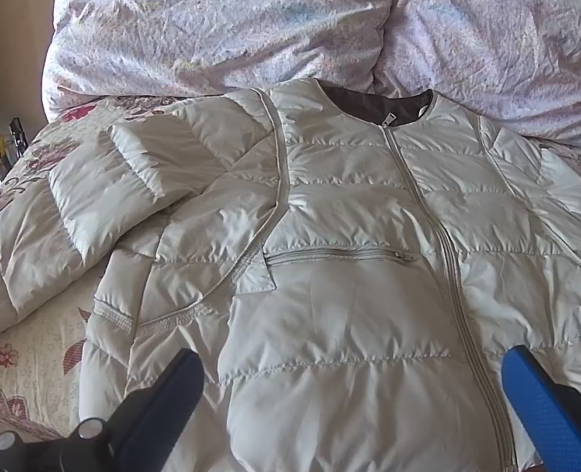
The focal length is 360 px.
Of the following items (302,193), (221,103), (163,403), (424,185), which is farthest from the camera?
(221,103)

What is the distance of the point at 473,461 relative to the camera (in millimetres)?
178

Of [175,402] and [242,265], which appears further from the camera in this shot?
[242,265]

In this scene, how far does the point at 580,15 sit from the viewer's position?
17.53 inches

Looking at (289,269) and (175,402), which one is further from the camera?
(289,269)

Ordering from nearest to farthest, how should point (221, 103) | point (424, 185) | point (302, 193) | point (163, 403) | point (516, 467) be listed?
1. point (163, 403)
2. point (516, 467)
3. point (302, 193)
4. point (424, 185)
5. point (221, 103)

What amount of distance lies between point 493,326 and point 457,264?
68 mm

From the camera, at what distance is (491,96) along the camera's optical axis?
542mm

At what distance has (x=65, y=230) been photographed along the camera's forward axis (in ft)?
1.085

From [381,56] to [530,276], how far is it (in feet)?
1.471

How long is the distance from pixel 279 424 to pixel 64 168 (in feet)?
1.262

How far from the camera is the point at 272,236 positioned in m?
0.311

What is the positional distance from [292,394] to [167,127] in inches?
14.04

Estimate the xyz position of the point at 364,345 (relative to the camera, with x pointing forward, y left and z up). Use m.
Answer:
(0.234, -0.049, -0.075)

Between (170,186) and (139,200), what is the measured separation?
0.114ft

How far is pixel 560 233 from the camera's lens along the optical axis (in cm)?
32.6

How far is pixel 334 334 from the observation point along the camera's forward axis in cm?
23.9

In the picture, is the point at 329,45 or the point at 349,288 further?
the point at 329,45

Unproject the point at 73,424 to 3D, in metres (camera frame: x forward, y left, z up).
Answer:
(0.221, 0.183, -0.144)

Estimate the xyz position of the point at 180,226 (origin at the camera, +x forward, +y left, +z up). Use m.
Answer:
(0.328, 0.104, 0.009)

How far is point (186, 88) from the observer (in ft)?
1.805

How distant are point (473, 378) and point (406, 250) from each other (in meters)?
0.127

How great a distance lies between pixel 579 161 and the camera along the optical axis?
0.531 metres
